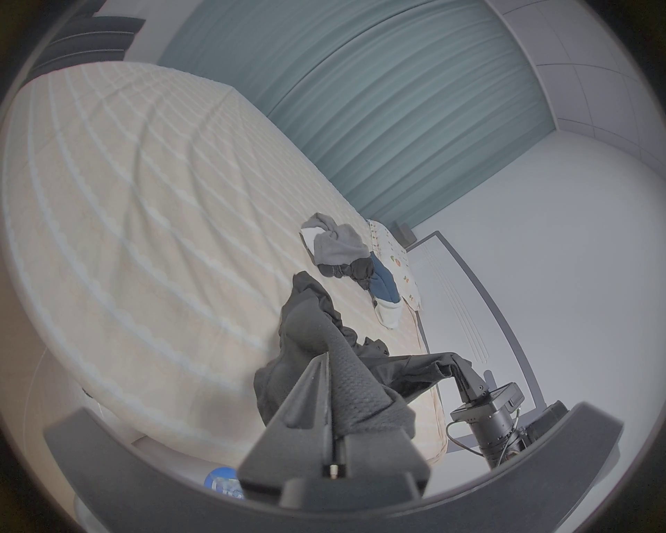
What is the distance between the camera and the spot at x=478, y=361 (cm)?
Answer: 62.4 centimeters.
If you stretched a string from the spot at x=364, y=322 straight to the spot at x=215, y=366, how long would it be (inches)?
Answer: 17.5 inches.
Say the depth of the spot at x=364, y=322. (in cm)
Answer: 55.2 centimeters.
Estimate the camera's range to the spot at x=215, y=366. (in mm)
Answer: 190 millimeters.
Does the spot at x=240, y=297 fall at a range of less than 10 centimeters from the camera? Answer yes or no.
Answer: No.
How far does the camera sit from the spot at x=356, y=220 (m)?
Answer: 1.180 meters.
